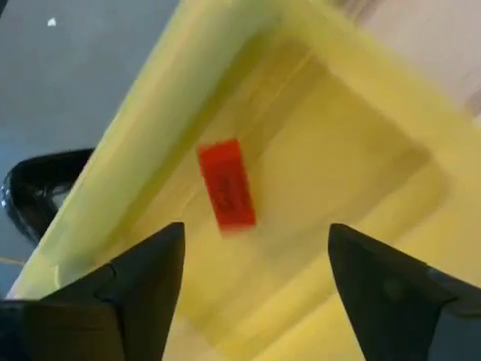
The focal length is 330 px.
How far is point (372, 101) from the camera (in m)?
0.14
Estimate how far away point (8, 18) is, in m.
1.39
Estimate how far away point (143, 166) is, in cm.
17.3
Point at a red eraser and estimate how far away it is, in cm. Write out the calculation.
Location: (226, 186)
Edge pixels: (216, 144), (237, 230)
Span in pixels = sqrt((237 - 216)^2 + (230 - 144)^2) = 89 px
Actual span: about 4.6 cm
Distance = focal length * actual span / span in pixels = 330 * 4.6 / 89 = 17.1 cm
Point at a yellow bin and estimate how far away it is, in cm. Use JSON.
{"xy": [332, 181], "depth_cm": 15.5}
